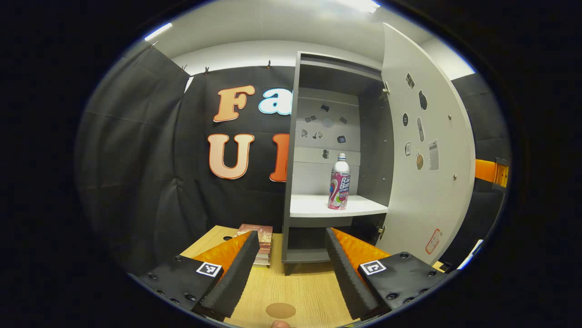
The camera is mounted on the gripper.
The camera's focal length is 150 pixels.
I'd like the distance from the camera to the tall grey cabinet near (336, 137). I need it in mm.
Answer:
roughly 685 mm
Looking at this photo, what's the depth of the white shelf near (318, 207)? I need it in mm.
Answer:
roughly 451 mm
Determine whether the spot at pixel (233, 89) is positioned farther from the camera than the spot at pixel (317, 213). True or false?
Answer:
true
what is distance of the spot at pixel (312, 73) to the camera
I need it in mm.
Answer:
roughly 470 mm
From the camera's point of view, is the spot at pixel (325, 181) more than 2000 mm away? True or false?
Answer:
false
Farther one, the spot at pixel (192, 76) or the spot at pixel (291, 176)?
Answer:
the spot at pixel (192, 76)
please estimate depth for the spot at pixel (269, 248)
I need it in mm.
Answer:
roughly 484 mm
